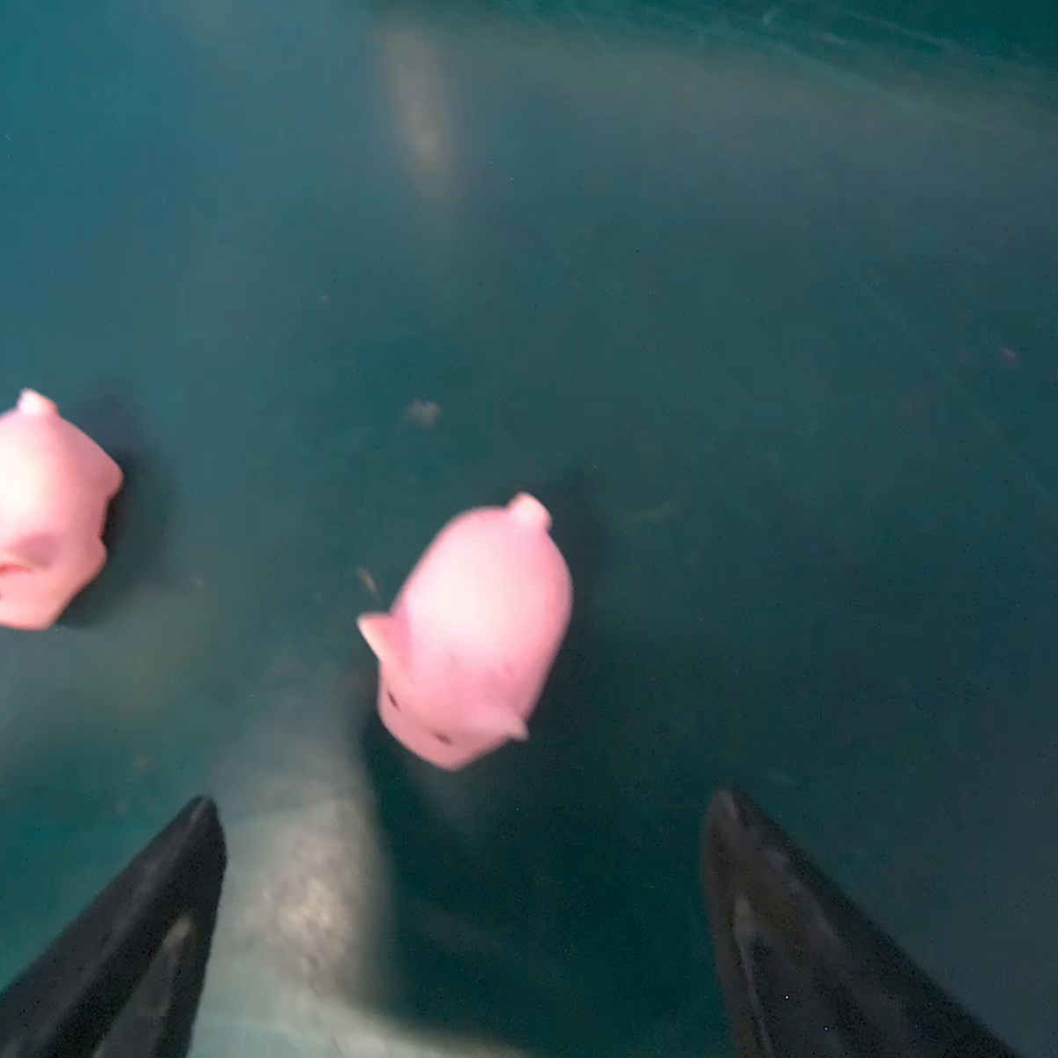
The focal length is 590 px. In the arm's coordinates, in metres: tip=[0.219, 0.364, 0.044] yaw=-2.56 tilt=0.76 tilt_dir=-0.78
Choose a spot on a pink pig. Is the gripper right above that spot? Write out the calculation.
Pink pig: at (464, 641)
Going straight down, the gripper lands at: (468, 794)
Error right in the image: about 0.003 m
Error up in the image: about 0.029 m
Image right, in the arm's axes = (cos(yaw), sin(yaw)) = (cos(-2.56), sin(-2.56)) = (-0.836, -0.549)
Image up, in the arm's axes = (-sin(yaw), cos(yaw)) = (0.549, -0.836)
Move = error right * image right + error up * image up = 0.003 * (-0.836, -0.549) + 0.029 * (0.549, -0.836) = (0.013, -0.026) m
Target = tip + move = (0.219, 0.364) + (0.013, -0.026) = (0.232, 0.338) m
Distance to move = sqrt(0.013^2 + (-0.026)^2) = 0.029 m
Lined up (within 0.02 m)? 0.029 >= 0.02, so no
